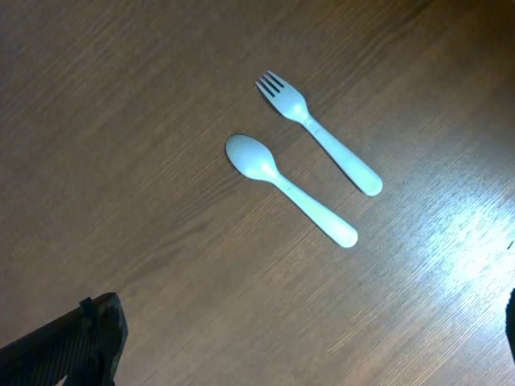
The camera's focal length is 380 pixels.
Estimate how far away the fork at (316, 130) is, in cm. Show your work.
Physical span ≈ 16.0 cm
Edges: (262, 76), (379, 192)
Span in pixels = √((379 - 262)² + (192 - 76)²) = 165 px
Depth = focal length × physical span / span in pixels = 380 × 16.0 / 165 = 36.8 cm
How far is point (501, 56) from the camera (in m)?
0.381
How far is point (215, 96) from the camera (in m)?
0.353
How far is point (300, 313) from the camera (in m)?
0.384
